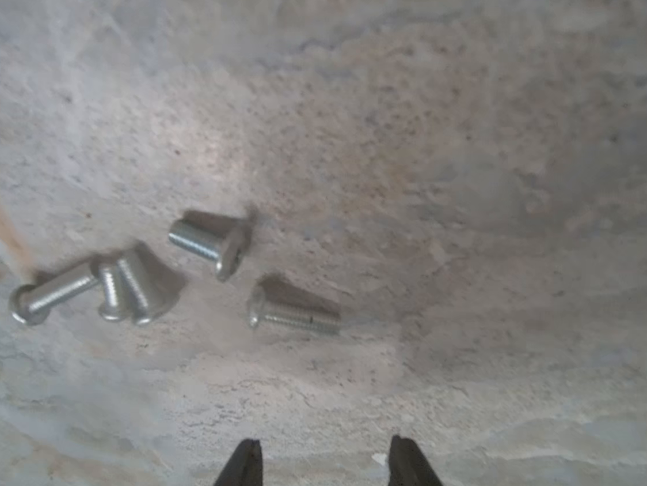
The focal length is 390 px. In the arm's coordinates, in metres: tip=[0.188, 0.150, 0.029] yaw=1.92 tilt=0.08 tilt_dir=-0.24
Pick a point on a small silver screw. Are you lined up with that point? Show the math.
Small silver screw: pixel (309, 319)
Where the gripper would land: (330, 380)
Gap right in the image ≈ -0.005 m
Gap up in the image ≈ 0.027 m
Image right, in the arm's axes = (cos(yaw), sin(yaw)) = (cos(1.92), sin(1.92)) = (-0.342, 0.940)
Image up, in the arm's axes = (-sin(yaw), cos(yaw)) = (-0.940, -0.342)
Move = gap right * image right + gap up * image up = -0.005 * (-0.342, 0.940) + 0.027 * (-0.940, -0.342) = (-0.024, -0.014) m
Goal = tip + move = (0.188, 0.150) + (-0.024, -0.014) = (0.164, 0.136) m
Length of the move = sqrt((-0.024)^2 + (-0.014)^2) = 0.028 m
Lined up (within 0.02 m)? 0.028 >= 0.02, so no
